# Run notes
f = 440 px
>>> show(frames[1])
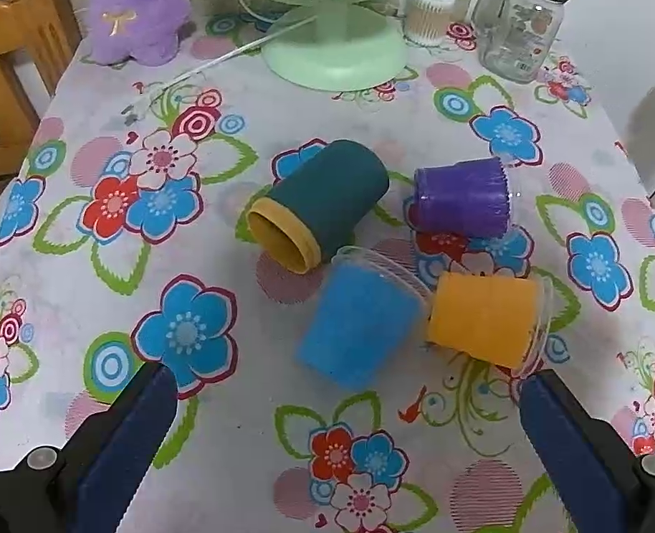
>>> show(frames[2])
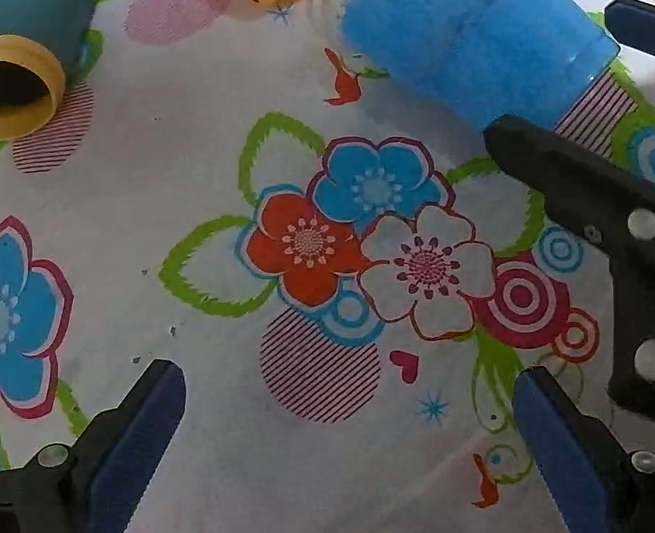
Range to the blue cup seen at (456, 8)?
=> The camera is 10.0 cm from the blue cup seen at (456, 8).
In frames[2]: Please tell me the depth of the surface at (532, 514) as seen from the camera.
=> The depth is 10.8 cm.
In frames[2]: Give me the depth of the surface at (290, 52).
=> Roughly 16.6 cm.
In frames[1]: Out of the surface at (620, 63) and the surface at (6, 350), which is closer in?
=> The surface at (6, 350) is in front.
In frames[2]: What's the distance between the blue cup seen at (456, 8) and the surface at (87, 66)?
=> About 18.5 cm apart.
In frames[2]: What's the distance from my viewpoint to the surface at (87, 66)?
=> 18.7 cm from the camera.
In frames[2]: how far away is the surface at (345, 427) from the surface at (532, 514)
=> Around 6.5 cm.
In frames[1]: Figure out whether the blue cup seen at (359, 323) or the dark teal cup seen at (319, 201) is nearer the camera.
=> The blue cup is closer.
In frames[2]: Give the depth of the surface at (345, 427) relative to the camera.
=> I'd estimate 12.5 cm.
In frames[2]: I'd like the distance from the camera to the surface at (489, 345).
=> Somewhere near 12.5 cm.
